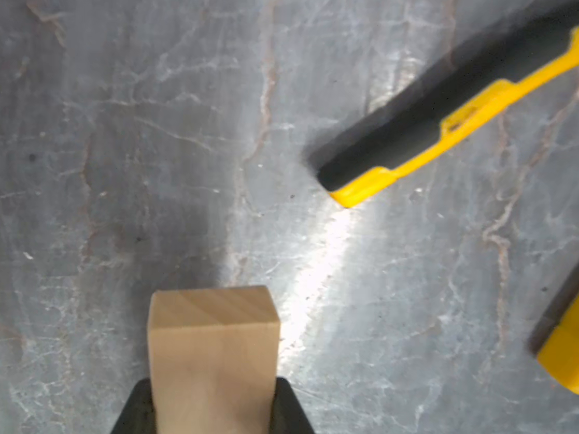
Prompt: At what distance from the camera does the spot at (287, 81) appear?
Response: approximately 4.3 in

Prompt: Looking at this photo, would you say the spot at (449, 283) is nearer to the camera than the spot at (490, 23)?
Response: no

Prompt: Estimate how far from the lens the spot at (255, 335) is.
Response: approximately 3.1 in

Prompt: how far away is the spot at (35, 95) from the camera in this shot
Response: approximately 3.7 in

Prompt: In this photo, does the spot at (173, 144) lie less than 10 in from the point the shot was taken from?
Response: yes

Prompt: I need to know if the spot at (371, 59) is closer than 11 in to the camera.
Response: yes

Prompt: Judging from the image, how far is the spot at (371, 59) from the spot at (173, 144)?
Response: approximately 2.6 in

